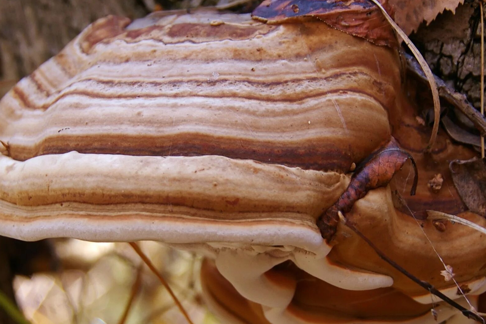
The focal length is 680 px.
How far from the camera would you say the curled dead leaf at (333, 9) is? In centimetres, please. ~18.3 cm.
